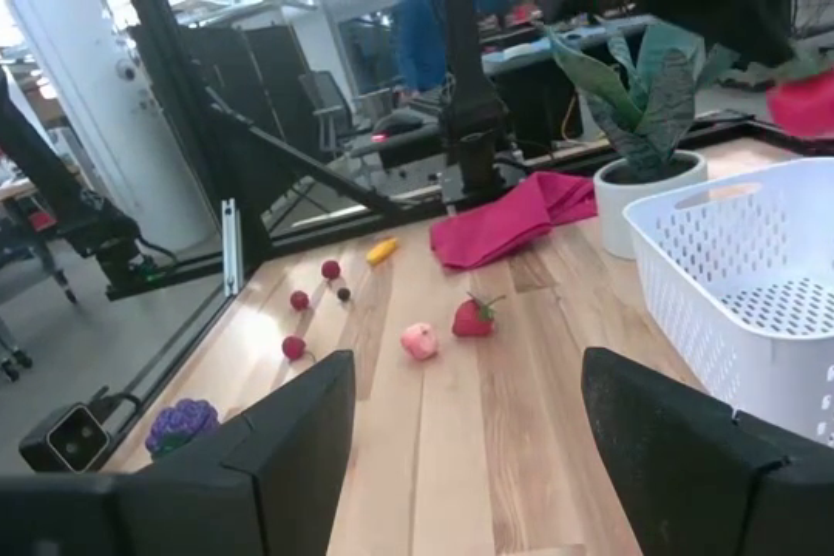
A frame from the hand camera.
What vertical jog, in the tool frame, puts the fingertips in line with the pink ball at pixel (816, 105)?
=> 5.1 centimetres up
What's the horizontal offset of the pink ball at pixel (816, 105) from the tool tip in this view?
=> 18.1 centimetres to the right
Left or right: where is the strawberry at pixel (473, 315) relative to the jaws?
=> Right
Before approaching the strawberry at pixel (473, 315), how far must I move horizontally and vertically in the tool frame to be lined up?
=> 3.3 centimetres to the right, 12.3 centimetres down
